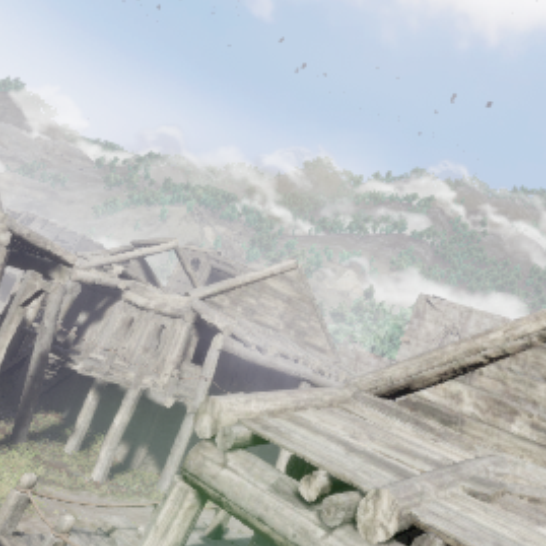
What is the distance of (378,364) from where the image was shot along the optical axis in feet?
138

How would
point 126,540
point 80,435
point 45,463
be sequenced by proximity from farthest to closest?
point 80,435
point 45,463
point 126,540

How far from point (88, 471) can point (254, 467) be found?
14.5m

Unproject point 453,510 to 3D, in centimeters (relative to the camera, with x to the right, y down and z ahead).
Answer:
(157, 204, 557)

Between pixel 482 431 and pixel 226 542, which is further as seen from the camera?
pixel 226 542

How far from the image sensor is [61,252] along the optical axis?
19552 mm

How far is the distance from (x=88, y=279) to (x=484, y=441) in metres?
20.5

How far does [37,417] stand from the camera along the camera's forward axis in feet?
78.1

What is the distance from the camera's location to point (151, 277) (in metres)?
38.3

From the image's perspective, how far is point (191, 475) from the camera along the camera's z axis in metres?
6.76

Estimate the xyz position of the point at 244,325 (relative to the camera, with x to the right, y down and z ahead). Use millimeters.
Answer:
(-972, 1962, 24316)

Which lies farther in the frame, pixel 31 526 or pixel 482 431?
pixel 31 526

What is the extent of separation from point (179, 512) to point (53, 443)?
16.1m

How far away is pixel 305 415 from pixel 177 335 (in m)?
15.7

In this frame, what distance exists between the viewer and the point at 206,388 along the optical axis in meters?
21.2

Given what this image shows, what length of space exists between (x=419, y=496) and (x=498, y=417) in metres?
2.41

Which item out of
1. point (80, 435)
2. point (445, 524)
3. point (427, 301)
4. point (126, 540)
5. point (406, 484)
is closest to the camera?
point (445, 524)

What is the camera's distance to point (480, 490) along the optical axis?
596 cm

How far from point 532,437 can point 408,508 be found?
256 centimetres

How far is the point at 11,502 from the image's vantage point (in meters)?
8.38

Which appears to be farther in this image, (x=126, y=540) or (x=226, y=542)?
(x=226, y=542)

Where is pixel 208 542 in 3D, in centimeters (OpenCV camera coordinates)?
(-101, 435, 1072)

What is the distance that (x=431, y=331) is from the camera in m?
39.4
